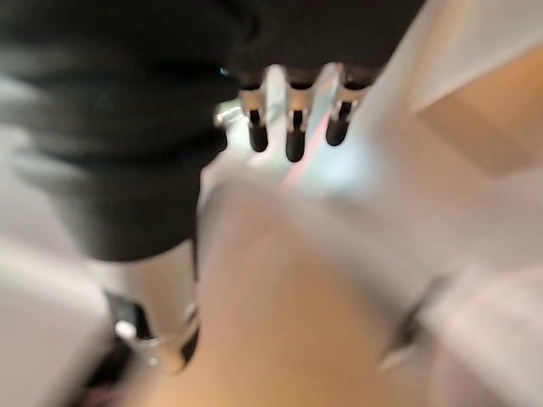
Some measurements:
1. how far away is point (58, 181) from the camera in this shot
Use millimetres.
69 mm
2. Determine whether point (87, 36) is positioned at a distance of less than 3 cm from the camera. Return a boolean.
false
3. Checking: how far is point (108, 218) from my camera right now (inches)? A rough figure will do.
3 in
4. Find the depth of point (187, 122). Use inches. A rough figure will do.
3 in
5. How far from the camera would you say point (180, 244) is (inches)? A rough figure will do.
5 in
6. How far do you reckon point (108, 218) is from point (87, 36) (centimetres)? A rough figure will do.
5 cm
